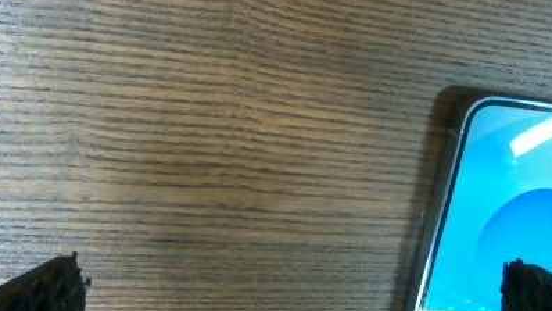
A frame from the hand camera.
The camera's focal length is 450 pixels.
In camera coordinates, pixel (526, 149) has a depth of 13 centimeters.
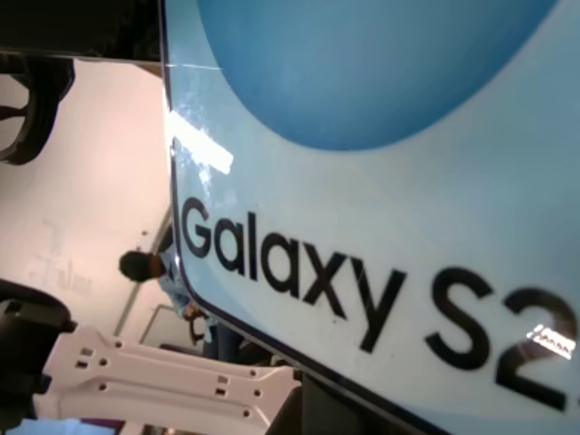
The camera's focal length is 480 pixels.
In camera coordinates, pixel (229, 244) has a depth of 6 centimeters.
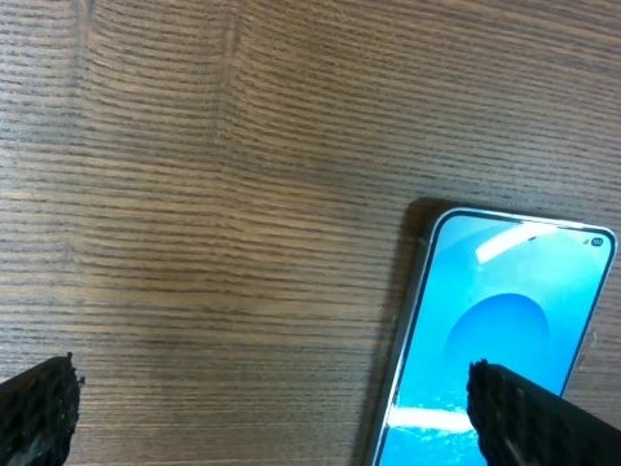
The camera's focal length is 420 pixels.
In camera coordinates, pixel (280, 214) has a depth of 13 centimeters.
